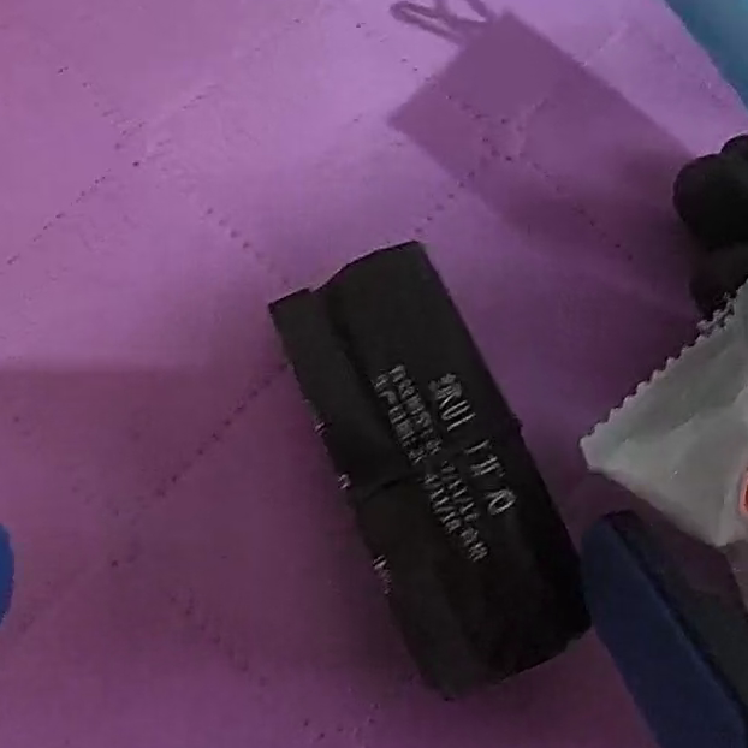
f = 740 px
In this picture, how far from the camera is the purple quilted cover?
17.3 cm.
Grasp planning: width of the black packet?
3.0 cm.
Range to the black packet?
11.0 cm.
